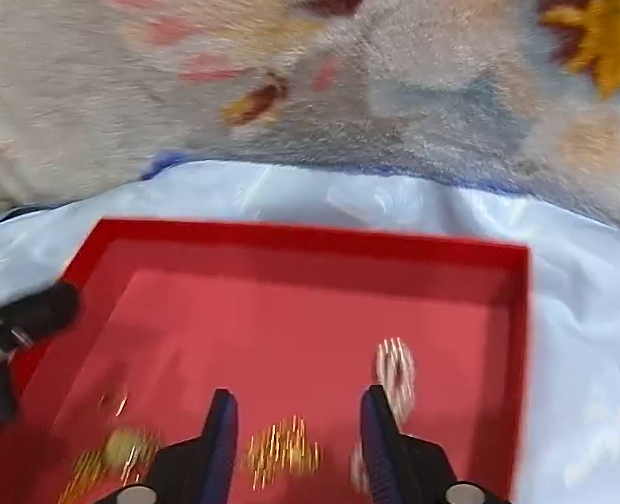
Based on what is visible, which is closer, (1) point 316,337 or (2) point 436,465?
(2) point 436,465

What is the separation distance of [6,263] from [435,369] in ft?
1.119

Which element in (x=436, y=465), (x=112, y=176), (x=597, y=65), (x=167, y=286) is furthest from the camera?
(x=112, y=176)

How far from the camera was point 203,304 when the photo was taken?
0.922 ft

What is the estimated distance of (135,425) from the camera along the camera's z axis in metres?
0.236

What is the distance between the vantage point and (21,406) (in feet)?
0.738

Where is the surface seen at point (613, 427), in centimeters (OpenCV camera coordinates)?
(13.5, 7.5, 17.9)

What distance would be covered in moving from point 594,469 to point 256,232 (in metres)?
0.197

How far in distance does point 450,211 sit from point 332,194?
64 millimetres

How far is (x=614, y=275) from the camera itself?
21.5 centimetres

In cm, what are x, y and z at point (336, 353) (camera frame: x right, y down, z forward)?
(1.3, 5.0, 24.2)

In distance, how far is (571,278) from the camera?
22.2 cm

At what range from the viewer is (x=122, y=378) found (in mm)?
258

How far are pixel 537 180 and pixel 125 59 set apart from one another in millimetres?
250

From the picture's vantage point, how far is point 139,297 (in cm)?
29.6

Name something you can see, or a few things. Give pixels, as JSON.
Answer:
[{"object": "gold chain", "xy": [284, 452]}]

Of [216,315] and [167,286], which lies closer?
[216,315]

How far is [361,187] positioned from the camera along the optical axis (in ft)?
0.875
